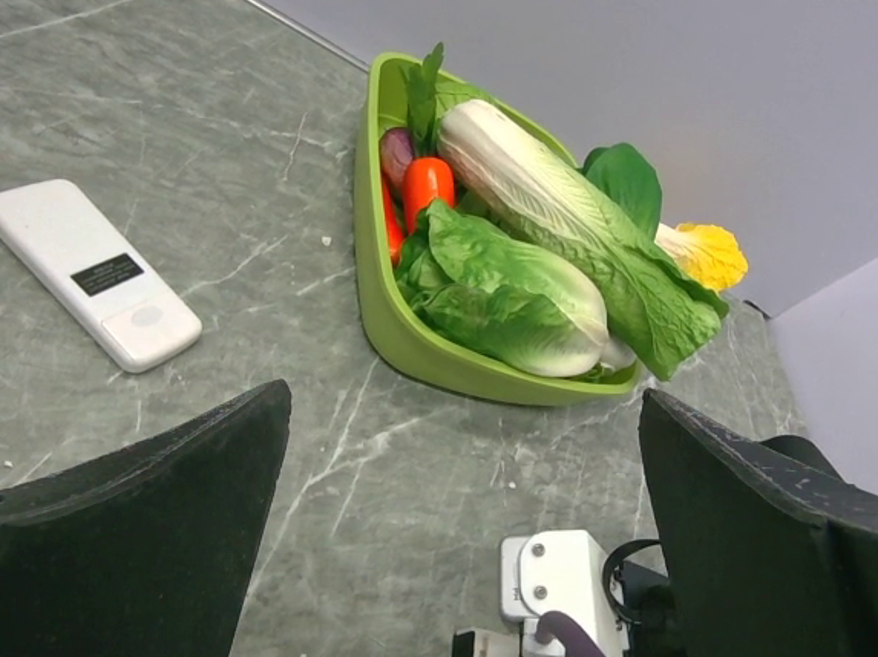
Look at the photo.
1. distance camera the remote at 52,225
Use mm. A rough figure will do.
Around 358 mm.
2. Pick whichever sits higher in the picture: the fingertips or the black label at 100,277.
The black label at 100,277.
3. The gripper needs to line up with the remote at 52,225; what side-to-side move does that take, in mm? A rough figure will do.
Left: 260 mm.
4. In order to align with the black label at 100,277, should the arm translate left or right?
Left.
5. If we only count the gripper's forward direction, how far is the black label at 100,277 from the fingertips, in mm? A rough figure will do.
Around 167 mm.
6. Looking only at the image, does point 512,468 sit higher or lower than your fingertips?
Lower.
